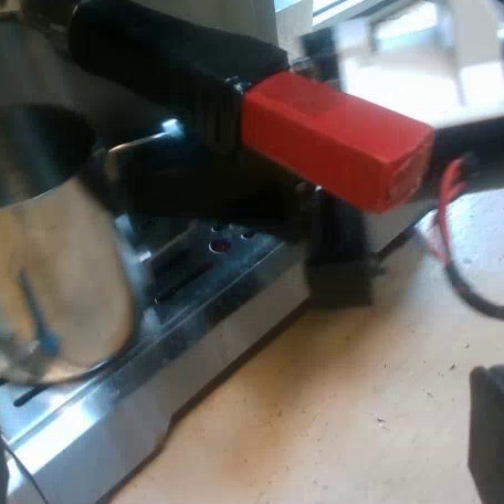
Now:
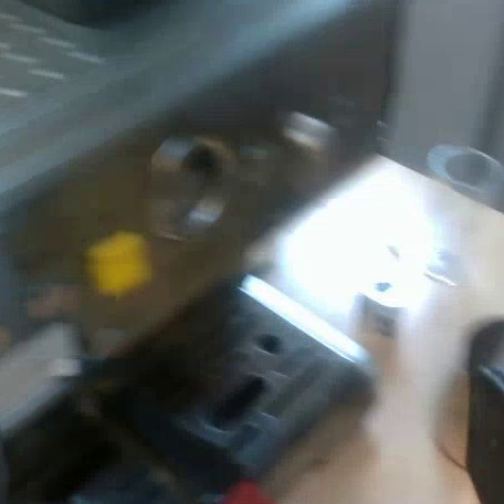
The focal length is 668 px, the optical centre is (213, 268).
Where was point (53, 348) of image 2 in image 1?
out of view
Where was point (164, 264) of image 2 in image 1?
out of view
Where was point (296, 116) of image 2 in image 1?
out of view
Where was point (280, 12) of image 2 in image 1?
out of view
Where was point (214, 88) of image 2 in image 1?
out of view
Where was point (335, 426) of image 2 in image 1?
[395, 229]
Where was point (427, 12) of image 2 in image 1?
out of view
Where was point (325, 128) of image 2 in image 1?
out of view
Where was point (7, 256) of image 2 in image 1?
out of view
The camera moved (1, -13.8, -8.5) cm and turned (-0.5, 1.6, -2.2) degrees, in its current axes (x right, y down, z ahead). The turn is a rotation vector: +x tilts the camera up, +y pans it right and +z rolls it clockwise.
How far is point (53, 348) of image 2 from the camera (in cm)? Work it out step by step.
In image 1: out of view, so can't triangulate
Depth by eye ≈ 24.7 cm
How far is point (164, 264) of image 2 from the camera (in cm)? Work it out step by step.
In image 1: out of view, so can't triangulate
Depth by eye ≈ 27.3 cm
